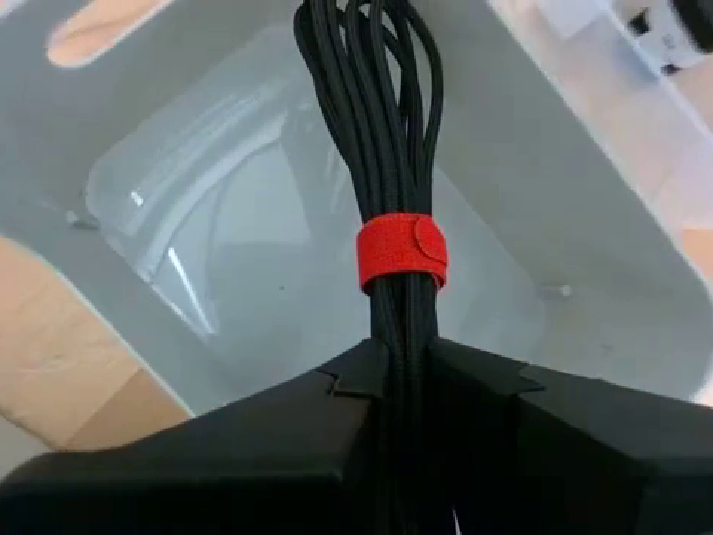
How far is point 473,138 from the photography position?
183mm

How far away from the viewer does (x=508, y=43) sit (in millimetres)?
142

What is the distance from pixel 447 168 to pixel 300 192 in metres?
0.064

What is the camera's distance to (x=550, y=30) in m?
0.226

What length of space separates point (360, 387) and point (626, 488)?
35 mm

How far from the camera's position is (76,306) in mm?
186

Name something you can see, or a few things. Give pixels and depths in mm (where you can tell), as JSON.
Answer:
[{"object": "black coiled cable", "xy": [381, 179]}, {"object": "red strap", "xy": [403, 253], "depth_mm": 102}]

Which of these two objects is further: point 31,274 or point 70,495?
point 31,274

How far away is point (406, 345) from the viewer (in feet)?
0.323

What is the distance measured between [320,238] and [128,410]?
0.102 metres

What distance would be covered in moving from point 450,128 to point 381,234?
10.1cm

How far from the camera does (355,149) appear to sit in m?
0.113

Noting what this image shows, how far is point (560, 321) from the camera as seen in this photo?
0.210 meters

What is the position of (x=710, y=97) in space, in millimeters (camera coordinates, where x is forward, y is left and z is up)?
(239, -177, 85)

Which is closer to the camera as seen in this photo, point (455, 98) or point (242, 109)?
point (455, 98)

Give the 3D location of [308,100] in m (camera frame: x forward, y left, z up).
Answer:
(0.202, 0.020, 0.070)

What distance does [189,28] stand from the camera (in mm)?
162

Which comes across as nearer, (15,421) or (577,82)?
(15,421)
